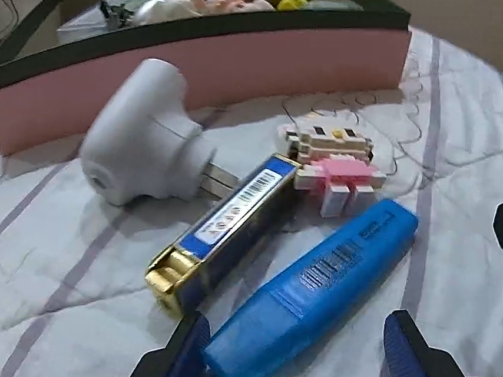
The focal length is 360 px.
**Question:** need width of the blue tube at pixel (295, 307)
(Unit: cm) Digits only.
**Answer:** 2.4

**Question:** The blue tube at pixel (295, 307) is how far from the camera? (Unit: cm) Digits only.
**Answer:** 10.9

